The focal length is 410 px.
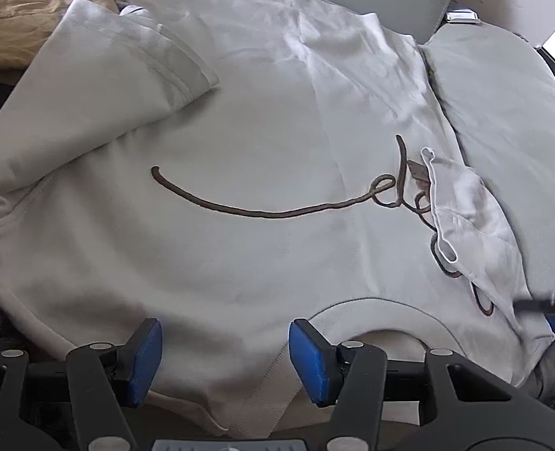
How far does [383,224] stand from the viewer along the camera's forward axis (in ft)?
0.866

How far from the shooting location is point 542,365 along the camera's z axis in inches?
11.72

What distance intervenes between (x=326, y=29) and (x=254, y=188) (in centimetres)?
33.3

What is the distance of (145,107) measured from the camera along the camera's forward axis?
0.212 metres

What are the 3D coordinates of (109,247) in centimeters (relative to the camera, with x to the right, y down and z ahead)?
(-7.3, 1.0, 16.7)

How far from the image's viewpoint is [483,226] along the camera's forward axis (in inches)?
12.47

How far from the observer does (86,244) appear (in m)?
0.161

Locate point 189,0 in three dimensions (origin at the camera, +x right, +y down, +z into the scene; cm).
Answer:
(-8.7, -23.9, 37.3)

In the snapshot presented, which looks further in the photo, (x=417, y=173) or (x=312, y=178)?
(x=417, y=173)

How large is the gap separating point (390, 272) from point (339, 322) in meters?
0.060

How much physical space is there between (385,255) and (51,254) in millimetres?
186

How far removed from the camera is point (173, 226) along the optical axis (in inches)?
7.45

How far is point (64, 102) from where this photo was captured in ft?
0.565

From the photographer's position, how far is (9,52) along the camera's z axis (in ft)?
0.568

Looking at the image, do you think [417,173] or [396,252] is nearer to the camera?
[396,252]

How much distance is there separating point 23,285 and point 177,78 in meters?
0.158

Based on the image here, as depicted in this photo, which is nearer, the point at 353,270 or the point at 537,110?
the point at 353,270
